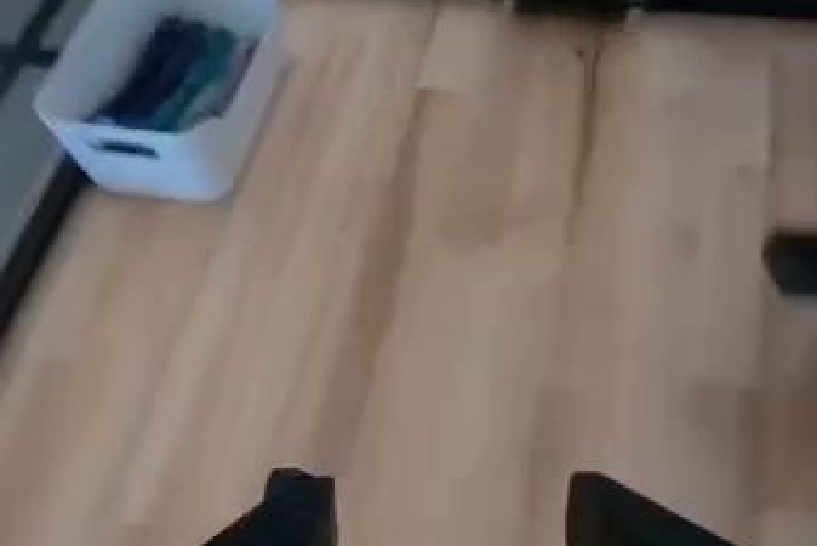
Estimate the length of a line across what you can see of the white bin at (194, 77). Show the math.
Real size ≈ 15.5 cm
Opposite edges: (73, 29), (264, 105)
Apparent size = √((264 - 73)² + (105 - 29)²) = 206 px
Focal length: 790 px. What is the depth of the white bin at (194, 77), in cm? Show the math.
Distance from the camera = focal length · real size / apparent size = 790 · 15.5 / 206 = 59.4 cm
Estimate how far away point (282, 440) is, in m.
0.52
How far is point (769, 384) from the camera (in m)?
0.51
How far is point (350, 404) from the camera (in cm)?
52.8
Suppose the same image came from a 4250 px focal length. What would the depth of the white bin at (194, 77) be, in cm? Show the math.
Distance from the camera = focal length · real size / apparent size = 4250 · 15.5 / 206 = 319.8 cm
